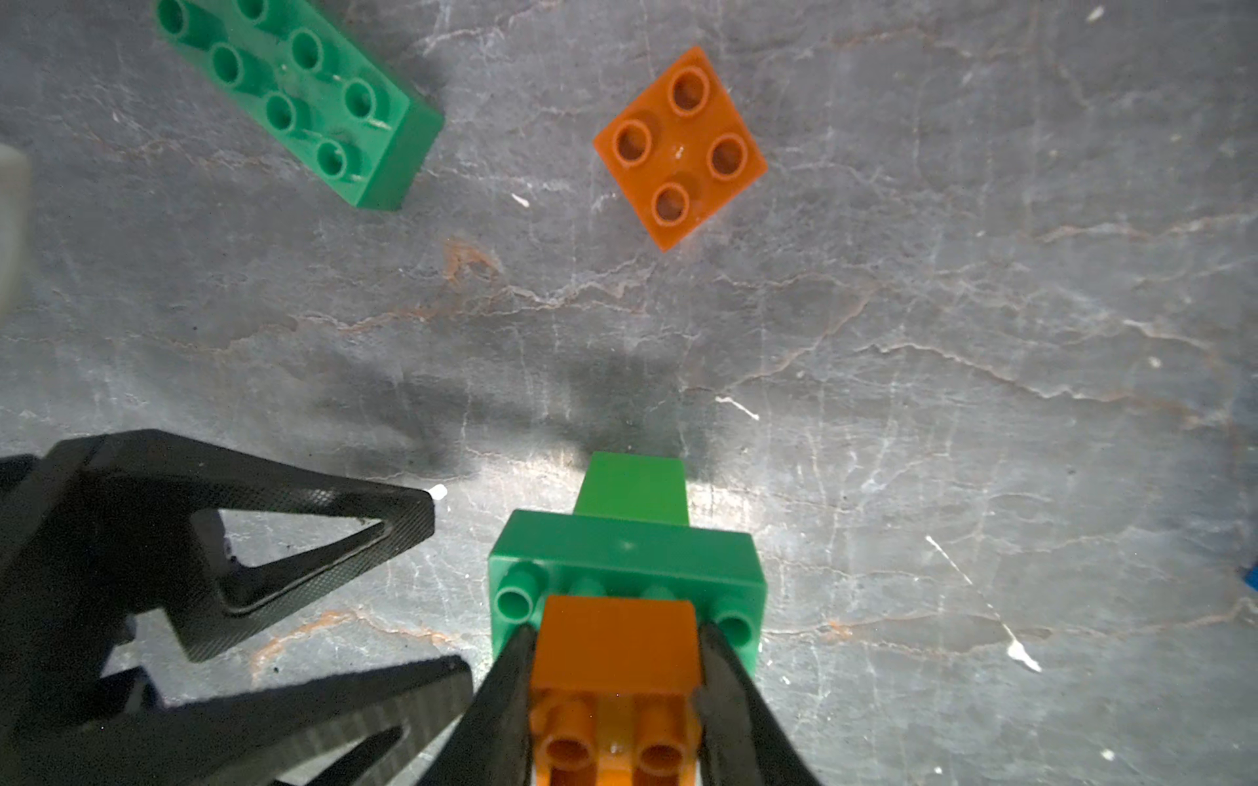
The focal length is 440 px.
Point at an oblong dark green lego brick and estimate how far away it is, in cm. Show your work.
Position in the image: (557, 555)
Endpoints: (489, 581), (765, 601)
Span in pixels = √((765 − 489)² + (601 − 581)²) = 277 px
True span ≈ 6.4 cm
Distance = focal length × true span / span in pixels = 440 × 6.4 / 277 = 10.2 cm
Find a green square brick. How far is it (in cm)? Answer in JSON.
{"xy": [316, 91], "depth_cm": 11.5}
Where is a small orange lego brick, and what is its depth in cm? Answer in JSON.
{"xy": [679, 151], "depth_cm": 10.8}
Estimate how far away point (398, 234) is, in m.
0.14
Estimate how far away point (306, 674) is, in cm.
20.6
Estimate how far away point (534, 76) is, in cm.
12.4
